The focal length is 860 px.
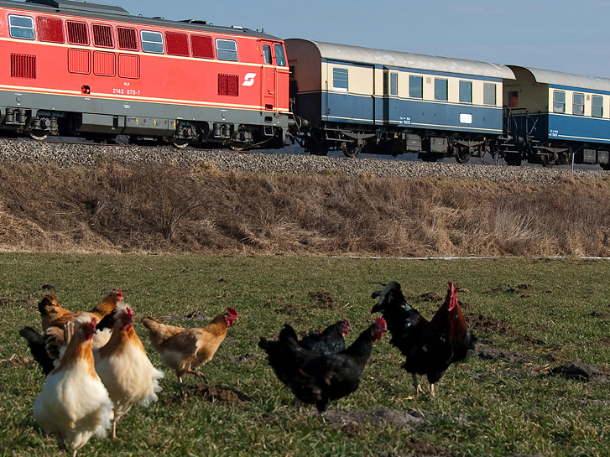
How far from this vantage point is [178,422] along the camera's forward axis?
22.1 ft

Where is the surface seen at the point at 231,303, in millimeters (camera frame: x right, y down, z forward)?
(-1194, 1218, 13885)

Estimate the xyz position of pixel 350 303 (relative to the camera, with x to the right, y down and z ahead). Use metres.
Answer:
(0.75, 1.26, 14.56)

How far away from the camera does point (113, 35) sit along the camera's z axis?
1065 inches

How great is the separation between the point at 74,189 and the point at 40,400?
2101cm

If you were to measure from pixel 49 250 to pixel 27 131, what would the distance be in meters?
5.26

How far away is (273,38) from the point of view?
32.2m

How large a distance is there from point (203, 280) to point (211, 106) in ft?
44.6

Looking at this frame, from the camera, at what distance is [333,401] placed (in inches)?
293

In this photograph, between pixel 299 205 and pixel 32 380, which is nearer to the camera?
pixel 32 380

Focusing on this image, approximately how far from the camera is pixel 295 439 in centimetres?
630

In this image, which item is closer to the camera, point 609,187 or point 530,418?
point 530,418

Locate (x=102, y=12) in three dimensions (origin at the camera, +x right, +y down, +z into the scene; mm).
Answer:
(-6503, -6969, 27179)

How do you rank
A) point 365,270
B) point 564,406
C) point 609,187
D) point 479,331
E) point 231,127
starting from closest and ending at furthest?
point 564,406 < point 479,331 < point 365,270 < point 231,127 < point 609,187

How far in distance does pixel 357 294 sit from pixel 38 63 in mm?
14293

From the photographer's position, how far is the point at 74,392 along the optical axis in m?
5.45

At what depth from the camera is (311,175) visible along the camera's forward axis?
30.9 m

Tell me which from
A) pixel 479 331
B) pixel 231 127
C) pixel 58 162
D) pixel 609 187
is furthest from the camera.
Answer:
pixel 609 187

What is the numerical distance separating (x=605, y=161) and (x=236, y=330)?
3835 centimetres

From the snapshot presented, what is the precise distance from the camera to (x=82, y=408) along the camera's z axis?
5438 millimetres

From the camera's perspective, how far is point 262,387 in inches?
318

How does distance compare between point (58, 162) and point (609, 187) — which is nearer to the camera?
point (58, 162)

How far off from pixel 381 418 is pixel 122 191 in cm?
2027
